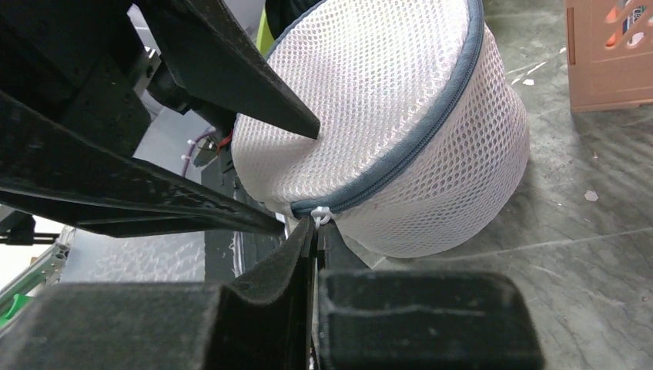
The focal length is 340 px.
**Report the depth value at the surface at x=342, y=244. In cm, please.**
10.7

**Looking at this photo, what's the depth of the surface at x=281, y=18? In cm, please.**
40.9

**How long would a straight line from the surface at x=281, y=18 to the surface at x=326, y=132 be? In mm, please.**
304

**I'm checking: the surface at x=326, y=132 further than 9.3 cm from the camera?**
yes

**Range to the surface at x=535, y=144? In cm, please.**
24.7

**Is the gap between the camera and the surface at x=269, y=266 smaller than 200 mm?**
yes

